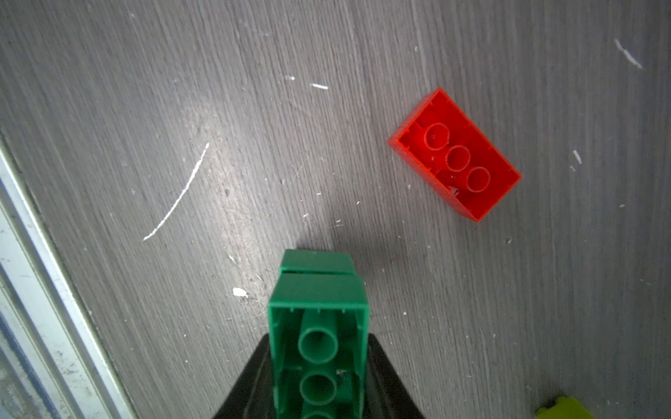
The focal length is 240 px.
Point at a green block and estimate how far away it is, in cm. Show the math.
Location: (318, 304)
Endpoints: (269, 334), (367, 334)
Span in pixels = 367 - 269 = 98 px
True span ≈ 3.1 cm
Depth = focal length * true span / span in pixels = 240 * 3.1 / 98 = 7.6 cm
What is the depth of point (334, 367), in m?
0.078
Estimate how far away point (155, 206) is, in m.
0.156
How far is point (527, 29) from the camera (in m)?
0.130
